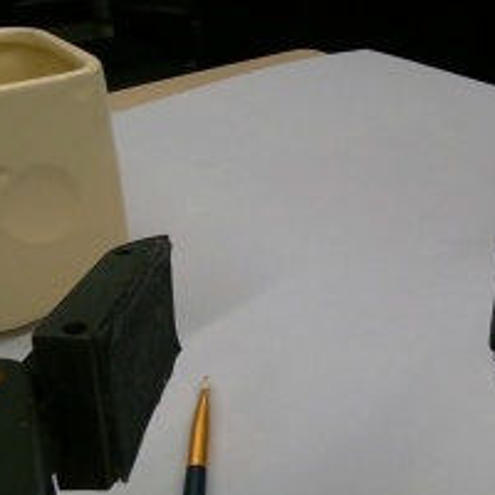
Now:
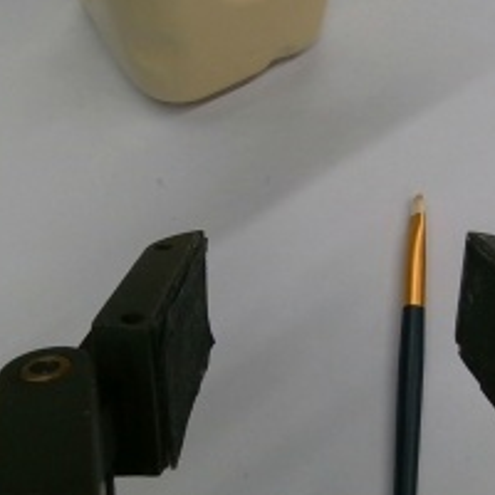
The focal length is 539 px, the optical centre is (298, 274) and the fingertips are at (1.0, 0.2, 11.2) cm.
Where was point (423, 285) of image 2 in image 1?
[205, 446]
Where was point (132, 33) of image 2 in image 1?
out of view
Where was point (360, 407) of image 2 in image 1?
out of view
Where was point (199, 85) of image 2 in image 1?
[8, 314]
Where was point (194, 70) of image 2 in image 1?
[1, 300]
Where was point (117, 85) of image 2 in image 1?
out of view
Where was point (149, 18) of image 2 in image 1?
out of view
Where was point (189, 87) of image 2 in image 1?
out of view
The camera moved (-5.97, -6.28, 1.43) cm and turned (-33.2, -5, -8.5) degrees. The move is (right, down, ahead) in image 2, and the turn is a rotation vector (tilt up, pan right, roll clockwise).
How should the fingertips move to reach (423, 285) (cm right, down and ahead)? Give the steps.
Match in image 1: (205, 446)
Lens distortion: small
With the camera's turn undone = (205, 446) rotated by (33.2, 5, 8.5) degrees = (254, 113)
Disparity in y = 113 - 285 = -172 px
Pixels from centre = 113 - 274 = -161 px
Depth = (focal length × move down - pixels from centre × move ahead) / disparity = (539 × (-6.28) - (-161) × 1.43) / (-172) = (-3384.92 - (-230.23)) / (-172) = -3154.69 / (-172) = 18.3 cm
Right of the camera = (x - centre x) × depth / focal length = (423 - 298) × 18.3 / 539 = 4.2 cm
Down from the camera = (y - centre y) × depth / focal length = (285 - 274) × 18.3 / 539 = 0.4 cm
Offset = (right, down, depth) - fingertips = (4.2, 0.4, 18.3) - (1.0, 0.2, 11.2) = (3.2, 0.2, 7.1) cm
Would the fingertips close on that exact spot? no
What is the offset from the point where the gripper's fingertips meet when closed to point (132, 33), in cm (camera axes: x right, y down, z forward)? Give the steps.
Match in image 1: out of view, so can't triangulate
Depth ≈ 16.7 cm
Right of the camera = (x - centre x) × depth / focal length = (132 - 298) × 16.7 / 539 = -5.1 cm
Down from the camera = (y - centre y) × depth / focal length = (33 - 274) × 16.7 / 539 = -7.5 cm
Offset = (right, down, depth) - fingertips = (-5.1, -7.5, 16.7) - (1.0, 0.2, 11.2) = (-6.1, -7.7, 5.5) cm
Would the fingertips close on that exact spot? no
